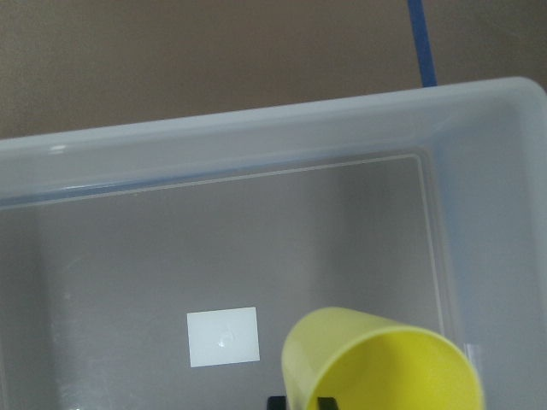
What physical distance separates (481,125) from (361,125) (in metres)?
0.06

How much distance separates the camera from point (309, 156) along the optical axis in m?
0.26

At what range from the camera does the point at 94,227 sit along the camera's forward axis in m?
0.26

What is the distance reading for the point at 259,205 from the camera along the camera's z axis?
0.860 ft

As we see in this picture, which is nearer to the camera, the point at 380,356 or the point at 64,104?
the point at 380,356

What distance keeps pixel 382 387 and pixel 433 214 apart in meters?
0.12

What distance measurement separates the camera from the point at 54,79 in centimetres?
26.1

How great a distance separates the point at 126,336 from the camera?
256 mm

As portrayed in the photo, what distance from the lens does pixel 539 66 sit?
27.4cm

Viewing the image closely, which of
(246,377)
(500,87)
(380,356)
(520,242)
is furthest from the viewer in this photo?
(246,377)

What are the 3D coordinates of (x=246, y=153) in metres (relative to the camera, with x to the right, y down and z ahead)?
(-0.016, -0.032, 0.237)

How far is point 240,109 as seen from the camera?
264 millimetres

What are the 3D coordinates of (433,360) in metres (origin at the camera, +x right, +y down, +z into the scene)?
(0.082, 0.079, 0.204)

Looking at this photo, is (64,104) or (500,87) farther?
(64,104)

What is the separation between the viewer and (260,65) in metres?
0.27

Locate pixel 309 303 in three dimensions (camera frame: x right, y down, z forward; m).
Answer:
(0.024, 0.063, 0.261)

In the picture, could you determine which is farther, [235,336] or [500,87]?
[235,336]

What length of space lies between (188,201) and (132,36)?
0.381ft

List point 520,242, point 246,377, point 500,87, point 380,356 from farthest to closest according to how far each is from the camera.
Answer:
1. point 246,377
2. point 380,356
3. point 520,242
4. point 500,87

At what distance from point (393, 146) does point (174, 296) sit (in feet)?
0.57

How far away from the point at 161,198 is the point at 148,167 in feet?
0.09

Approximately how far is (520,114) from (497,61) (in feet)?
0.40

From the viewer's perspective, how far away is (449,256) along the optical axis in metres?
0.26
